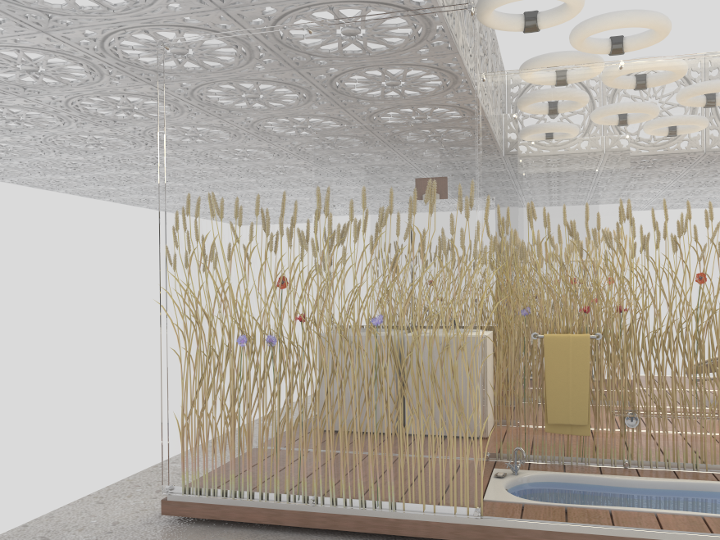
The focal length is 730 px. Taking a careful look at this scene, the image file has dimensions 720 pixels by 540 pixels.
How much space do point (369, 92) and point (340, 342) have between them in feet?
4.34

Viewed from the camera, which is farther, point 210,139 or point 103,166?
point 103,166

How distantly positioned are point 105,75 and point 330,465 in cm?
346

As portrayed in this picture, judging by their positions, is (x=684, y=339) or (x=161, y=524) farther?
(x=684, y=339)

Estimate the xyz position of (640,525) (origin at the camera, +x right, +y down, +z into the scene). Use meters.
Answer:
(1.37, 1.25, 3.55)

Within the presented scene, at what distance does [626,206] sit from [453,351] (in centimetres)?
176

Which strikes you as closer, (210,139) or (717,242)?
(210,139)

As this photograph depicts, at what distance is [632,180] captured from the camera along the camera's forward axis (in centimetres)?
467

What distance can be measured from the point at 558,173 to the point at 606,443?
5.82ft

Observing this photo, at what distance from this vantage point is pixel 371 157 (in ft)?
12.6

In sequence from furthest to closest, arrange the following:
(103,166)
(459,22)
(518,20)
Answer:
(103,166) > (518,20) > (459,22)

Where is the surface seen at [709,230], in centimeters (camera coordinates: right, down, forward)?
(216, -24, 455)

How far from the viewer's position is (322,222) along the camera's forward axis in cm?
389

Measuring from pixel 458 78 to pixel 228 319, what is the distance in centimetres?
178

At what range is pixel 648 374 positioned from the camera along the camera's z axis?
462cm

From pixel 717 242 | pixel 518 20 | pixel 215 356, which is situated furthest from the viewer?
pixel 518 20

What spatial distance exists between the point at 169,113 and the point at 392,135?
1313mm

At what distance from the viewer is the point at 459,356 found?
369 cm

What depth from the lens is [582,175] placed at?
475 cm

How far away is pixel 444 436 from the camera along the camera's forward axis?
3.70 metres

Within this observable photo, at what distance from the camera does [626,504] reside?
4036mm

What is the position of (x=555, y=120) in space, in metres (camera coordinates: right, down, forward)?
(1.28, -0.97, 4.80)

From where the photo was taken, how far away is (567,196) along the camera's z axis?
477cm
